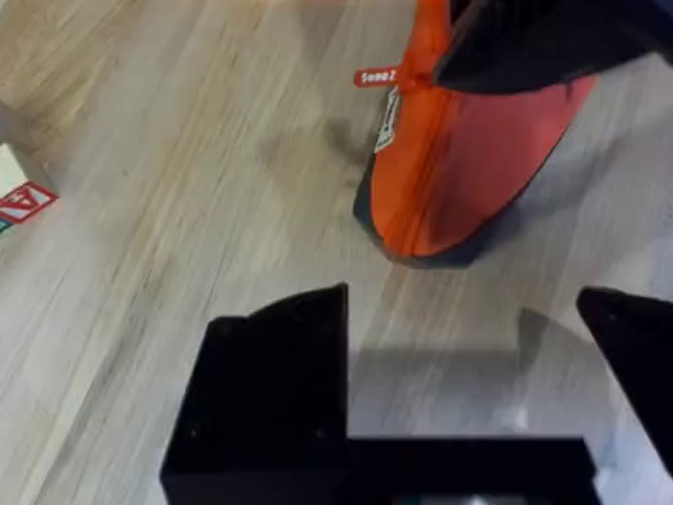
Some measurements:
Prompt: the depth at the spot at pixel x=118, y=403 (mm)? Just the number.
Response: 291

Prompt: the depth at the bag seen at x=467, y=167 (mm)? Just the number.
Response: 242

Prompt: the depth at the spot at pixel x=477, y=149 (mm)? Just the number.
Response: 240

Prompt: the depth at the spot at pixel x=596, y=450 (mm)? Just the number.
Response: 264

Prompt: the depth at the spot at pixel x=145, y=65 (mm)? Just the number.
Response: 344

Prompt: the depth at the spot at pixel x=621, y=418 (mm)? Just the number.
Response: 267

